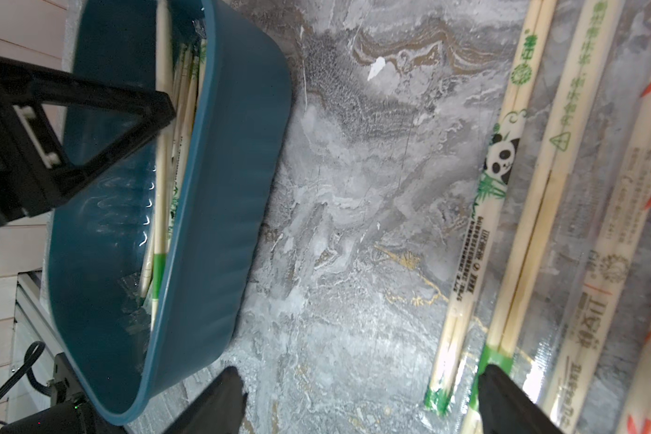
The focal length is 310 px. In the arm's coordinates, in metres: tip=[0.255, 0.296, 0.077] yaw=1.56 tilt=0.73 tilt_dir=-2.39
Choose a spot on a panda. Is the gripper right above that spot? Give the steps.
Panda: at (501, 153)
Going straight down, the gripper lands at: (437, 324)
Gap right in the picture ≈ 0.030 m
Gap up in the picture ≈ 0.072 m
Picture right, in the arm's axes = (cos(yaw), sin(yaw)) = (cos(1.56), sin(1.56)) = (0.011, 1.000)
Picture up, in the arm's axes = (-sin(yaw), cos(yaw)) = (-1.000, 0.011)
Move = gap right × picture right + gap up × picture up = 0.030 × (0.011, 1.000) + 0.072 × (-1.000, 0.011) = (-0.072, 0.031) m
Goal = tip + move = (0.255, 0.296) + (-0.072, 0.031) = (0.183, 0.327) m
Length of the move = √((-0.072)² + 0.031²) = 0.078 m
Lined up (within 0.02 m)? 0.078 ≥ 0.02, so no
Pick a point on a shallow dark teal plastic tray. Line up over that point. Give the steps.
Shallow dark teal plastic tray: at (97, 248)
Going straight down, the gripper lands at: (437, 324)
Gap right in the picture ≈ -0.269 m
Gap up in the picture ≈ 0.023 m
Picture right, in the arm's axes = (cos(yaw), sin(yaw)) = (cos(1.56), sin(1.56)) = (0.011, 1.000)
Picture up, in the arm's axes = (-sin(yaw), cos(yaw)) = (-1.000, 0.011)
Move = gap right × picture right + gap up × picture up = -0.269 × (0.011, 1.000) + 0.023 × (-1.000, 0.011) = (-0.026, -0.269) m
Goal = tip + move = (0.255, 0.296) + (-0.026, -0.269) = (0.229, 0.027) m
Length of the move = √((-0.026)² + (-0.269)²) = 0.270 m
Lined up already (within 0.02 m)? 0.270 ≥ 0.02, so no
